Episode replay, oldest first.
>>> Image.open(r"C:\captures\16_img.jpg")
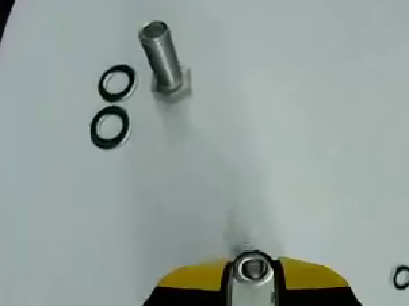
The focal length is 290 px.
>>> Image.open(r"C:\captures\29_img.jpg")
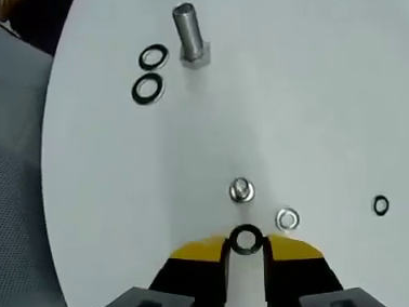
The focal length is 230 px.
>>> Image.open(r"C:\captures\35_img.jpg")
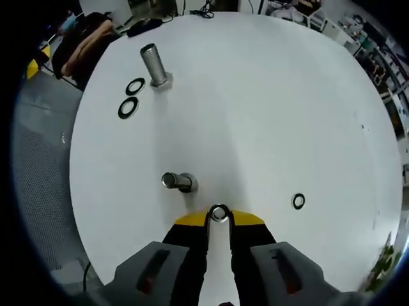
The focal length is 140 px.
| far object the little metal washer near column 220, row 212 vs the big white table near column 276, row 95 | the big white table |
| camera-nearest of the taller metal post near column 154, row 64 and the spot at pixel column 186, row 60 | the taller metal post near column 154, row 64 |
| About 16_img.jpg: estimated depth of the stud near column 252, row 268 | 0.124 meters |
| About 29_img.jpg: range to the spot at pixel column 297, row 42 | 0.209 meters |
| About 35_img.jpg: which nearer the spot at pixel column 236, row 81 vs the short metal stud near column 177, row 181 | the short metal stud near column 177, row 181 |
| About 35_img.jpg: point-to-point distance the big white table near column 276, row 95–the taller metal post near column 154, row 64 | 0.159 meters |
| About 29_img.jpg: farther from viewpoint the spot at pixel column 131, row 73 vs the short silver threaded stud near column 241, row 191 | the spot at pixel column 131, row 73 |
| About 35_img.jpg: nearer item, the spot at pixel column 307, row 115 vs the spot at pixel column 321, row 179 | the spot at pixel column 321, row 179 |
